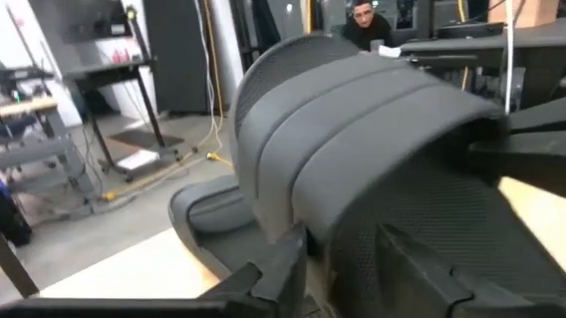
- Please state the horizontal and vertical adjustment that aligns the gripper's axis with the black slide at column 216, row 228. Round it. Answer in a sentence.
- Move 10 cm left and 8 cm down.
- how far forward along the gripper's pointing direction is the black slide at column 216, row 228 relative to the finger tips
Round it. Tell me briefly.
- About 16 cm along the axis.
